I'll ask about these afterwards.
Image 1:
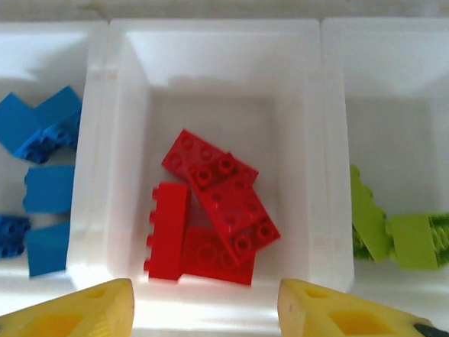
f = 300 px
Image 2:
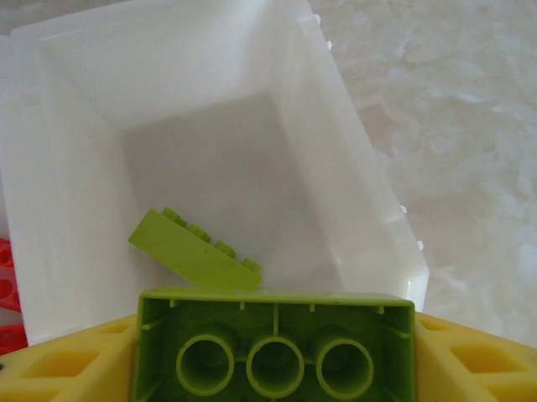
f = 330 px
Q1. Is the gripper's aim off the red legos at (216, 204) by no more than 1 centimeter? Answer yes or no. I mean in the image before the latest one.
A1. no

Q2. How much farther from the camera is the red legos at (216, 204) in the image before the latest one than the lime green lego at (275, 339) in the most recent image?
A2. 10.8 centimeters

